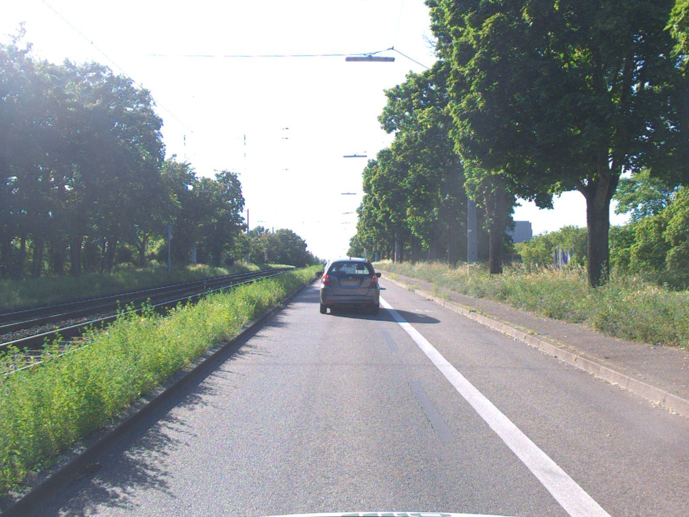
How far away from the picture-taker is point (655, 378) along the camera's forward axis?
8.55 metres

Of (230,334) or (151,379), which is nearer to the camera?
(151,379)

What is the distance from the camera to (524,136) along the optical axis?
1715 centimetres

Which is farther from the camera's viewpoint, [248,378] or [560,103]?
[560,103]

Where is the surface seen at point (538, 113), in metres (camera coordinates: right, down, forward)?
(5.23, -3.73, 18.59)

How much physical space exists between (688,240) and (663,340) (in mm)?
49533

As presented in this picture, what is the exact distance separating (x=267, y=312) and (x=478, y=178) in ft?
44.7

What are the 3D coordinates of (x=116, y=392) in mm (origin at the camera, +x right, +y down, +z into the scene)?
(-1887, 1057, 5799)

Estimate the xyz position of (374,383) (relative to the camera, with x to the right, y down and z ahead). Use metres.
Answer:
(0.37, 1.47, 8.60)

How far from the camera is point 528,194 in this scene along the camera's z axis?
2954 centimetres

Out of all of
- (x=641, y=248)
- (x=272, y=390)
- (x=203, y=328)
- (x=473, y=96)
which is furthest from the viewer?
(x=641, y=248)

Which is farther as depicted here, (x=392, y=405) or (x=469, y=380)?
(x=469, y=380)

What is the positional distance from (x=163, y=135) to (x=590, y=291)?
3857cm

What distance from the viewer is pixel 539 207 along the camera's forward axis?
3017 centimetres

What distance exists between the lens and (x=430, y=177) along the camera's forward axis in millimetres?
44533

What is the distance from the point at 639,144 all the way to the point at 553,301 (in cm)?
410

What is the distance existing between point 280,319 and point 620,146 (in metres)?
9.25

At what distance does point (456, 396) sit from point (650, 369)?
3071mm

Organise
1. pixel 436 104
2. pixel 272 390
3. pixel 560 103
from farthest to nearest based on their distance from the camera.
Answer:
1. pixel 436 104
2. pixel 560 103
3. pixel 272 390

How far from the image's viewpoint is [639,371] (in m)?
9.04

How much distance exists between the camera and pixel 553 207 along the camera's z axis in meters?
30.1

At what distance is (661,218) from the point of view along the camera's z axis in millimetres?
59479

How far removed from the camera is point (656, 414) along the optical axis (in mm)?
7180
